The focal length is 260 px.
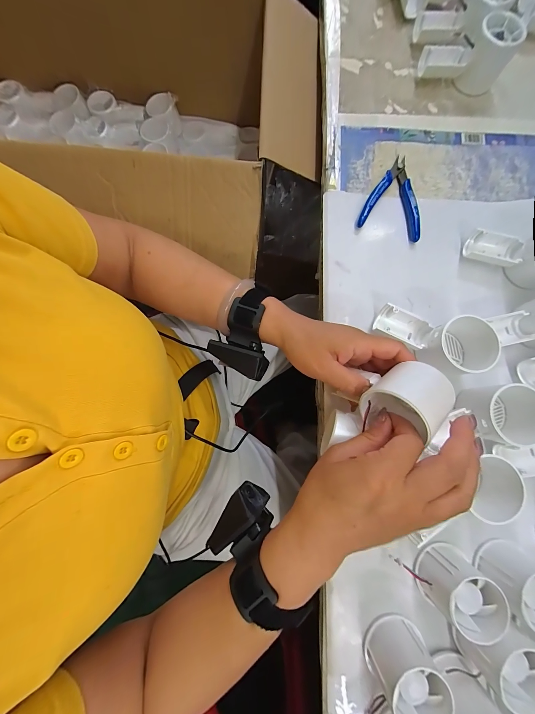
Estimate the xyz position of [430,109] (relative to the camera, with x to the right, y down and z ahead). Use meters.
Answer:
(0.237, -0.359, 0.369)

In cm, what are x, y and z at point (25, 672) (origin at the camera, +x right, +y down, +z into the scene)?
(-12.5, 16.3, 14.5)

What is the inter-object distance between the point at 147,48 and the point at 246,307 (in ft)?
2.19

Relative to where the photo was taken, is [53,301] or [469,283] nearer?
[53,301]

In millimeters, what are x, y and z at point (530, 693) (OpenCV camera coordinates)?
(222, 281, 226)

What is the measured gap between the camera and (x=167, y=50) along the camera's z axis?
0.53m

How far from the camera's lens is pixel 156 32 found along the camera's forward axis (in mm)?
493

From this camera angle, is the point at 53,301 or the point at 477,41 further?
the point at 477,41

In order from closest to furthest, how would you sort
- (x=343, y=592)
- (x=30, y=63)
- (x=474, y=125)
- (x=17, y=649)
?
(x=17, y=649) < (x=343, y=592) < (x=474, y=125) < (x=30, y=63)

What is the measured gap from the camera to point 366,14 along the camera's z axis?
39.8 centimetres

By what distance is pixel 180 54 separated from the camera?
53.1 centimetres

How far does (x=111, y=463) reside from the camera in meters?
0.19

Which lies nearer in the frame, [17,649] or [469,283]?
[17,649]

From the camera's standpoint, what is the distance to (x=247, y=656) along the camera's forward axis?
0.21m

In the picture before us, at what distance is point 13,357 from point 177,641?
0.816 ft

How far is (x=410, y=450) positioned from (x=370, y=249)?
0.25 m

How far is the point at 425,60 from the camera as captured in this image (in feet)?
1.17

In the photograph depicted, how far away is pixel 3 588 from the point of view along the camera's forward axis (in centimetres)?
14.0

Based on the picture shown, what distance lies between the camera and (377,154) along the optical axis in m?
0.35

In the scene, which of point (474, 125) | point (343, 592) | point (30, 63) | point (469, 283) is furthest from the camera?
point (30, 63)

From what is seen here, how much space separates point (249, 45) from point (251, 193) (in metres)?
0.41

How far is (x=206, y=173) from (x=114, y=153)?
116mm

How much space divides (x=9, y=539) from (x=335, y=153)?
487 mm
